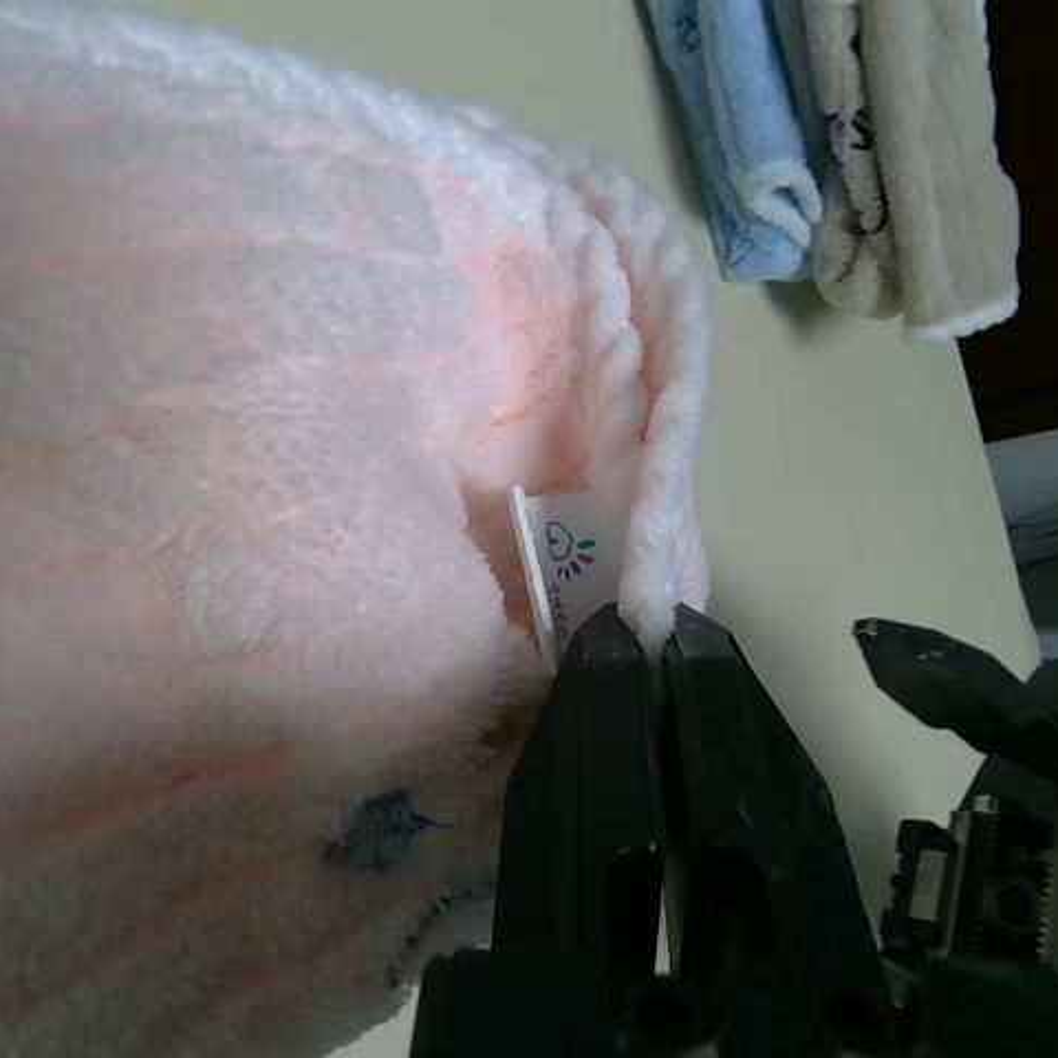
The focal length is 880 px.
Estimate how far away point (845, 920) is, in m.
0.09
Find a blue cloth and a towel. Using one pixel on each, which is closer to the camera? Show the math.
Blue cloth: at (719, 45), depth ≈ 29.1 cm
Towel: at (230, 325), depth ≈ 15.6 cm
Compare the depths: 15.6 < 29.1
Answer: towel
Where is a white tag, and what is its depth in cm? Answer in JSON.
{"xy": [571, 541], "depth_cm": 17.0}
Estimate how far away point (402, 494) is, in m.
0.17
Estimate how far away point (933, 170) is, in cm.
31.3
